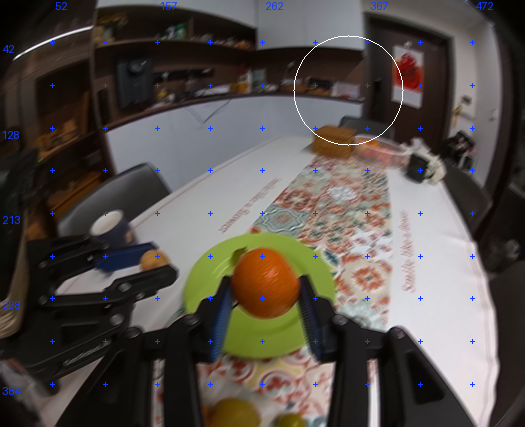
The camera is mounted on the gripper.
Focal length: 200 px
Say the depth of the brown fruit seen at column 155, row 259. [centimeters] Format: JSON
{"value_cm": 14.9}
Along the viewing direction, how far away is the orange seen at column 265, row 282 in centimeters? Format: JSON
{"value_cm": 9.4}
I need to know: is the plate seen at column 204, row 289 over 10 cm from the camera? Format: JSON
{"value": true}
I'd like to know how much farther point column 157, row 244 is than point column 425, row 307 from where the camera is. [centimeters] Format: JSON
{"value_cm": 14.3}
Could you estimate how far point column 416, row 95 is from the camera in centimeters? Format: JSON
{"value_cm": 132.0}
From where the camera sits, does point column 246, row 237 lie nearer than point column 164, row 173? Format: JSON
{"value": true}
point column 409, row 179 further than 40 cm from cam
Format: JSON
{"value": true}
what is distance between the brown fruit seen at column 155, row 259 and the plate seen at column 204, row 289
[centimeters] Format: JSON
{"value_cm": 14.9}
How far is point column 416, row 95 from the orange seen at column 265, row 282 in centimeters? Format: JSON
{"value_cm": 241.9}
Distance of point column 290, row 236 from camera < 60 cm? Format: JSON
{"value": true}
